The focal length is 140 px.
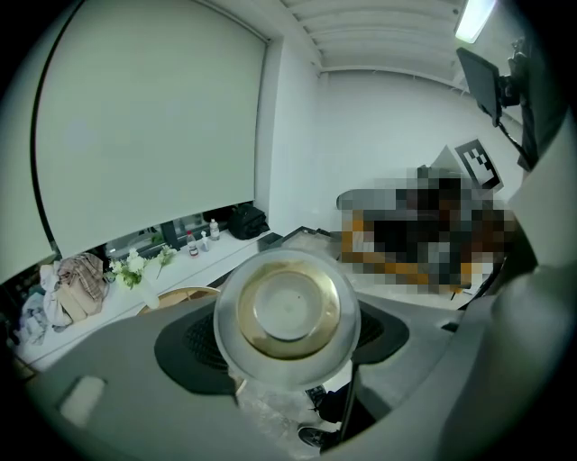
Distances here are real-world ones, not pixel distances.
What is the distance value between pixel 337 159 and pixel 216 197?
70.20 inches

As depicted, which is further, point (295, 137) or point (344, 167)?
point (344, 167)

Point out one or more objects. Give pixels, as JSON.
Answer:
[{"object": "clear round container", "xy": [286, 312]}]

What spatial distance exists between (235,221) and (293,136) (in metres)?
1.208

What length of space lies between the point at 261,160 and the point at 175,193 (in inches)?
34.62

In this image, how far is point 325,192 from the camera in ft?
7.045

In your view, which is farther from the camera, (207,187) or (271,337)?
(207,187)

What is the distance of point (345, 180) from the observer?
194.7 centimetres

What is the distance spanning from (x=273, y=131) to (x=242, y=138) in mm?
306

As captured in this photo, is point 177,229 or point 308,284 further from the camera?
point 177,229

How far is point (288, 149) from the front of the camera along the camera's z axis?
144.7 cm

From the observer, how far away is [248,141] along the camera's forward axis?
1202mm

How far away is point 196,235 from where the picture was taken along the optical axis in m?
1.179

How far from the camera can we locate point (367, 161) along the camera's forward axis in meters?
1.711

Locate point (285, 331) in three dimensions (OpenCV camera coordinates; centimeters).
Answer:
(-0.1, 5.9, 6.7)

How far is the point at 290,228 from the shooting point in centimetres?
207.2

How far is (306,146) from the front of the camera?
1.751 m

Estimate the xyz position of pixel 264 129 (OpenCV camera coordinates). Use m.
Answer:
(-0.230, -1.015, 1.199)
